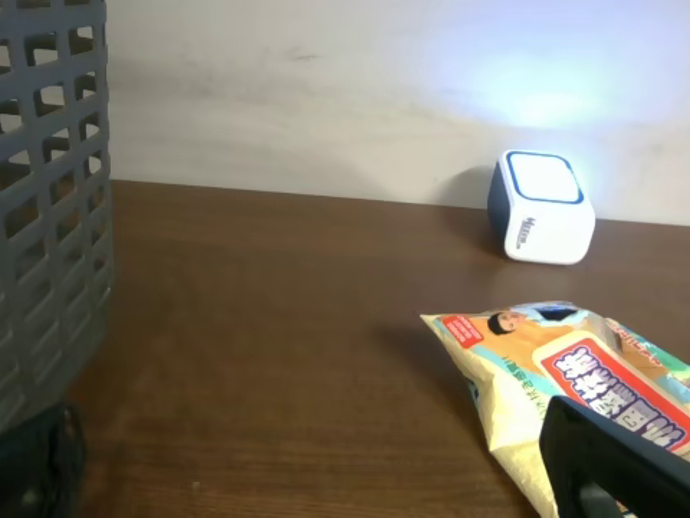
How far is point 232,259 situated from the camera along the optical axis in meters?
0.468

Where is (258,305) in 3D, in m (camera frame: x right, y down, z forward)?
(-0.077, 0.041, 0.407)

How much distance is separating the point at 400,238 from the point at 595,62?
0.997ft

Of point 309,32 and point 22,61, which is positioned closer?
point 22,61

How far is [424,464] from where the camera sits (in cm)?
28.8

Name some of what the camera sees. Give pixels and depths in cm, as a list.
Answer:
- scanner [541, 209]: 50.0 cm
- yellow bag [575, 383]: 30.5 cm

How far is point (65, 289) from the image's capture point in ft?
0.850

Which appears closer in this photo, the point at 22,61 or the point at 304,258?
the point at 22,61

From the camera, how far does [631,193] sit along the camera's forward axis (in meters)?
0.639

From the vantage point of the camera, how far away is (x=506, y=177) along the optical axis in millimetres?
536

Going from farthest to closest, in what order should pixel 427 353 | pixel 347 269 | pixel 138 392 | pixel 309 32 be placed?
pixel 309 32
pixel 347 269
pixel 427 353
pixel 138 392

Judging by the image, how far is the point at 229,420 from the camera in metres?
0.298

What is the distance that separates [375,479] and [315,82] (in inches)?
17.64

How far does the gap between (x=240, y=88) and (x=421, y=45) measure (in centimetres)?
21.9

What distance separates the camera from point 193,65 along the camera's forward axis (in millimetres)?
546

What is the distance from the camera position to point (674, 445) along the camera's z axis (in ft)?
0.839

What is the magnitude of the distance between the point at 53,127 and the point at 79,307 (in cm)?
11.7

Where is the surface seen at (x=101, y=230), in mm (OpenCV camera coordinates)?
(-164, -19, 304)
